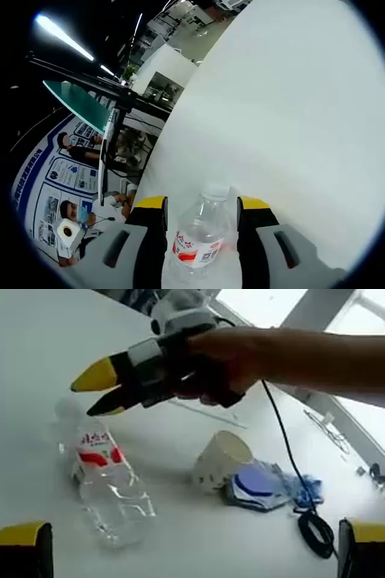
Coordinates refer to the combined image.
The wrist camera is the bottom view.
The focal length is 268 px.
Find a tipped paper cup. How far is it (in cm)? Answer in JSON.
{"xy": [220, 460], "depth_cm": 35.3}
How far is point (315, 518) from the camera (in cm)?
48.7
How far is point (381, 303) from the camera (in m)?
2.280
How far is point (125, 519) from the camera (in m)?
0.224
